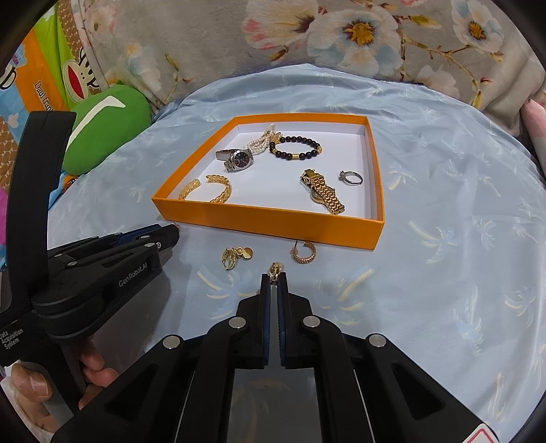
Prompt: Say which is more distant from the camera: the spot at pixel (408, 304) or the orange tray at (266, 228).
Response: The more distant is the orange tray at (266, 228).

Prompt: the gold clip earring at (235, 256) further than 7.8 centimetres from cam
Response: Yes.

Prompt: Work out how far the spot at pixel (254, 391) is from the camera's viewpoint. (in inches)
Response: Looks like 3.7 inches.

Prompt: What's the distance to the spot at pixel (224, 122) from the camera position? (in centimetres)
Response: Approximately 37.9 centimetres.

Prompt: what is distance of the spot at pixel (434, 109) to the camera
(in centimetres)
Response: 26.2 centimetres or so.

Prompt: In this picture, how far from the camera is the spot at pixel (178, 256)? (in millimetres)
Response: The spot at pixel (178, 256) sits about 170 millimetres away.

